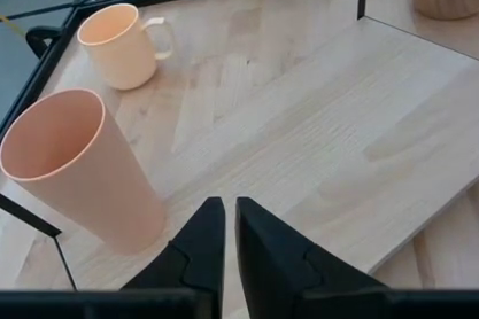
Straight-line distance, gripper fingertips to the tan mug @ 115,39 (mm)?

394 millimetres.

